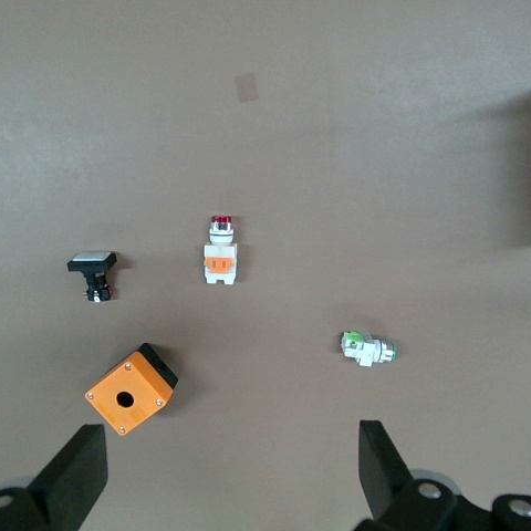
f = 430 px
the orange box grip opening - 0.10 metres
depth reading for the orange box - 0.52 metres
